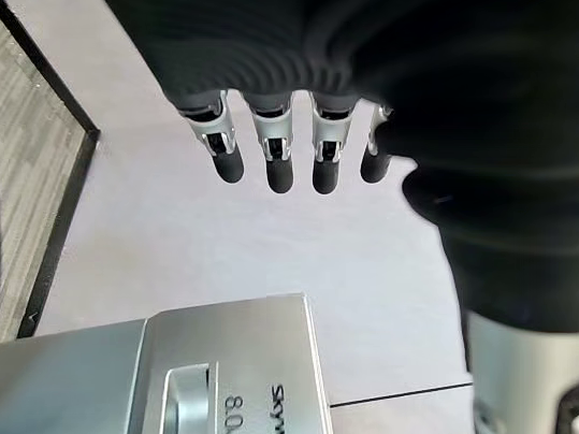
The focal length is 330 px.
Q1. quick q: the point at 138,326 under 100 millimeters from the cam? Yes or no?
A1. No

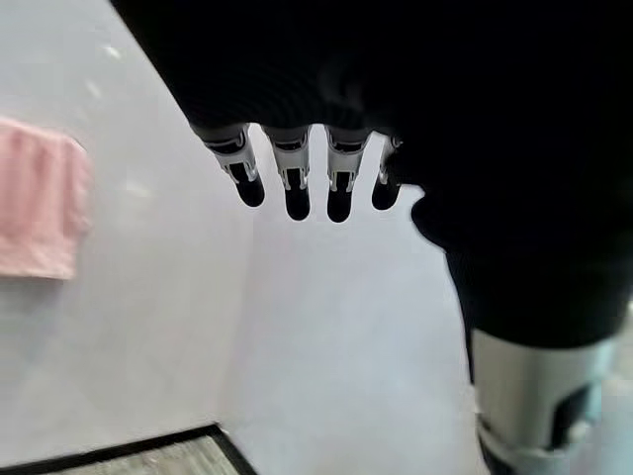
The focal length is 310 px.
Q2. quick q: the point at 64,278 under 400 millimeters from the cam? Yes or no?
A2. No

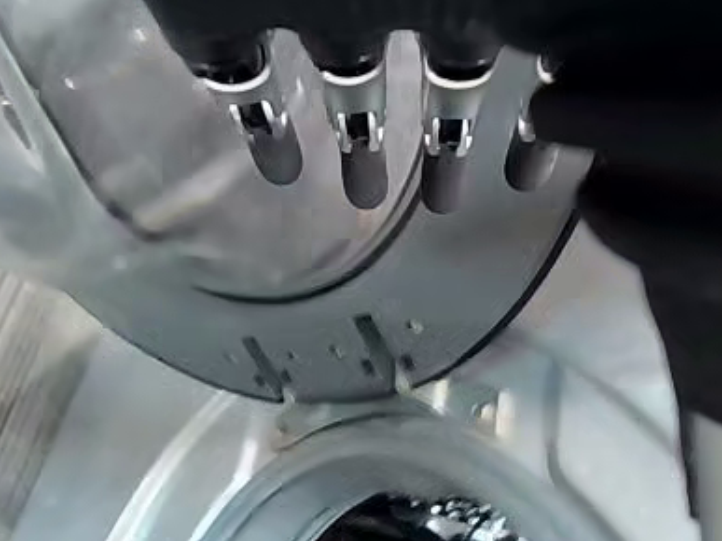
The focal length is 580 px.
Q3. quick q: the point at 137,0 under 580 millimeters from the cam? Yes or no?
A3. Yes

